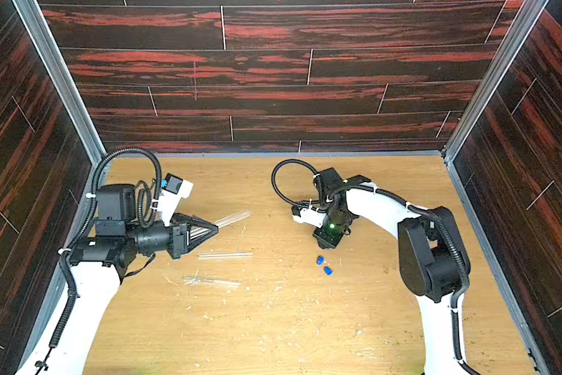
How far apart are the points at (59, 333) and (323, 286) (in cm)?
64.0
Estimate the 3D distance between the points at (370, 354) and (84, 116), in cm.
102.2
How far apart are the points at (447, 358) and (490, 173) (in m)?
0.64
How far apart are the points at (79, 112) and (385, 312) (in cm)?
101.1
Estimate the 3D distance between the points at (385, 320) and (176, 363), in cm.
50.0
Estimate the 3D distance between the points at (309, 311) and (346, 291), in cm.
10.9
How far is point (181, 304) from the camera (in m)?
0.90
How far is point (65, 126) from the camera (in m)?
1.09
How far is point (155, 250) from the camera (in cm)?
66.0
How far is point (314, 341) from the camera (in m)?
0.85
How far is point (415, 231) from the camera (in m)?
0.58
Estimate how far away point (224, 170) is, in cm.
117.4
